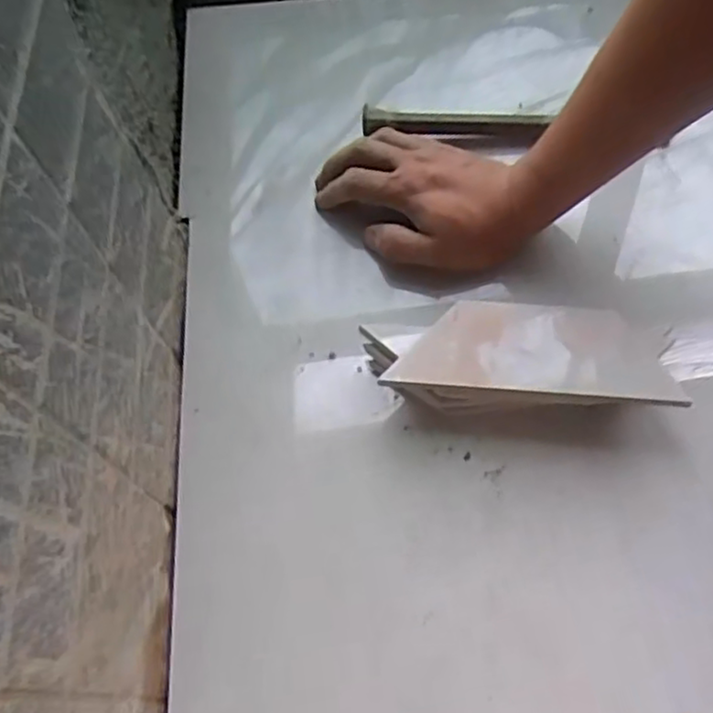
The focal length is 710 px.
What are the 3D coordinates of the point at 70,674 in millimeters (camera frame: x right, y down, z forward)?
(-108, 122, 296)

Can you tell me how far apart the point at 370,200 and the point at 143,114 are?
16.5 cm

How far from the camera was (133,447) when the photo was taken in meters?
0.392

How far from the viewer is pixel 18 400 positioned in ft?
0.919

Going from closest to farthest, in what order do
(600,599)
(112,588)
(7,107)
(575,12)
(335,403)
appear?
(7,107)
(112,588)
(600,599)
(335,403)
(575,12)

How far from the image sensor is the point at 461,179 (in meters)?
0.475

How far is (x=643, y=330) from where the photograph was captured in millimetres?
440

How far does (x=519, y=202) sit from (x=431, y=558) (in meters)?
0.228

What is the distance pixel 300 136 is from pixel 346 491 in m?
0.608

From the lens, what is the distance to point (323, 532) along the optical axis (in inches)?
16.91

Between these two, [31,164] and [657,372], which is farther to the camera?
[657,372]

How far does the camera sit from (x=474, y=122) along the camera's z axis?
1.758ft

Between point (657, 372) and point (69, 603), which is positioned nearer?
point (69, 603)

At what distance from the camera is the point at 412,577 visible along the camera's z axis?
419 millimetres

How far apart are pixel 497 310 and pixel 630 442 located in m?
0.119

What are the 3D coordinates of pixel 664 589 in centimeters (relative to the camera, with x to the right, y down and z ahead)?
(18.1, 13.7, 40.7)

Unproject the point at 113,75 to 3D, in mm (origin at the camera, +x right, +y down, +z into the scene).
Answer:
(-148, -174, 447)

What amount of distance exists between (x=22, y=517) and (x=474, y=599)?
0.807 ft

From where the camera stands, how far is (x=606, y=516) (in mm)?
423

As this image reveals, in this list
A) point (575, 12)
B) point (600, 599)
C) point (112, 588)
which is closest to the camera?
point (112, 588)

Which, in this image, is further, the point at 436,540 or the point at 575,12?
the point at 575,12

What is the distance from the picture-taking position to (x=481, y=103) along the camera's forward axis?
1.010 metres

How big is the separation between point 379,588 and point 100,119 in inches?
11.83
